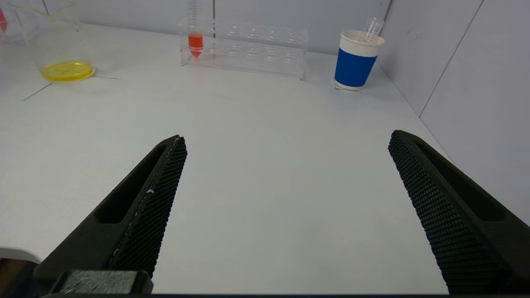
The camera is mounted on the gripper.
**Question:** Does the blue-sleeved white paper cup measure less than 1 in from side to side?
A) Yes
B) No
**Answer:** B

**Question:** I'd like the distance from the camera to the blue-sleeved white paper cup.
A) 17.9 in
B) 30.2 in
C) 85.9 in
D) 50.9 in
**Answer:** A

